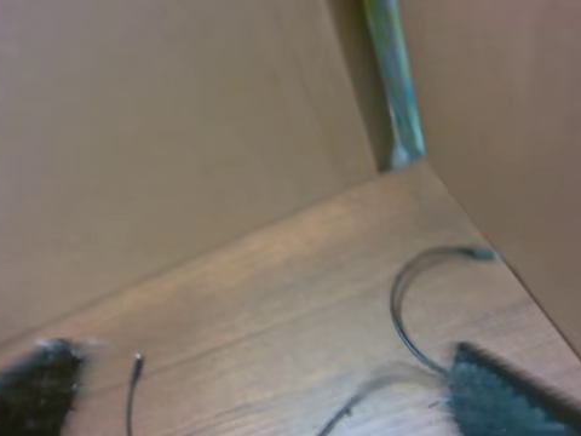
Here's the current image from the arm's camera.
Q: Find the depth of pixel 55,412. Report lengths in meters. Answer in a sentence.
A: Seen from the camera, pixel 55,412 lies at a depth of 0.072m.
Q: does pixel 16,159 sit further than 0.8m away from the lens
Yes or no?
A: no
Q: please estimate depth for pixel 125,339
Report lengths in meters. Tell me briefly.
A: The scene depth at pixel 125,339 is 0.597m.
Q: What is the distance between the camera and pixel 226,402, in meters? Tell me briefly.
A: From the lens, pixel 226,402 is about 0.475m away.
Q: Could you check if pixel 489,305 is closer to the camera than 0.57m? Yes or no?
A: yes
Q: What's the 3D distance pixel 489,305 to pixel 226,402, in meters? Tell me briefly.
A: The distance of pixel 489,305 from pixel 226,402 is about 0.324m.
